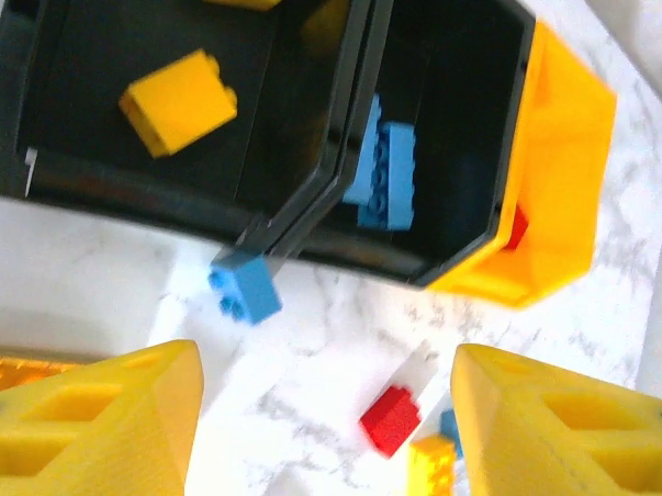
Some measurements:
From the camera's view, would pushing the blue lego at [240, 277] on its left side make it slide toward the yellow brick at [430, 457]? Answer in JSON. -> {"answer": "yes"}
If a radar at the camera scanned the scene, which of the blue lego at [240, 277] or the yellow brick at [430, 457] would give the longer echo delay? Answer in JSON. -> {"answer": "the yellow brick"}
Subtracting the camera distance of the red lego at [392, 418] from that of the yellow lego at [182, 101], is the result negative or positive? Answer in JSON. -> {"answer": "negative"}
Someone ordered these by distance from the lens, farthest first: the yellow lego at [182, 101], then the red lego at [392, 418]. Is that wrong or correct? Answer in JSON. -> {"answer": "wrong"}
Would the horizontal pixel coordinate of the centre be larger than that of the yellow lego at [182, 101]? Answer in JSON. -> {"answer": "yes"}
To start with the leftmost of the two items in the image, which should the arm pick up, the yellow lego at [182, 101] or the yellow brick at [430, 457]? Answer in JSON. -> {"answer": "the yellow lego"}
